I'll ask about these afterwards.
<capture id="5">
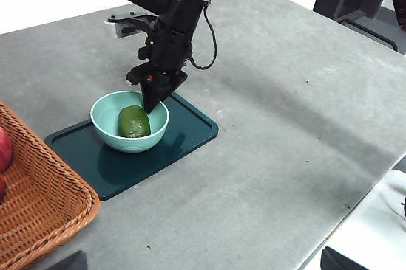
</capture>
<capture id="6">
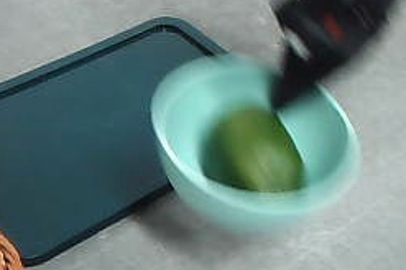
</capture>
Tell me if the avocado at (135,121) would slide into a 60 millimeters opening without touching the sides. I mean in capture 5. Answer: Yes.
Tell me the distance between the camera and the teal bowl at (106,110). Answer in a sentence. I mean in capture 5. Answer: The camera sees the teal bowl at (106,110) at a depth of 551 millimeters.
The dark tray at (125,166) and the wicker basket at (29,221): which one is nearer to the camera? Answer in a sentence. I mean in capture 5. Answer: Between the dark tray at (125,166) and the wicker basket at (29,221), the lens is nearest to the wicker basket.
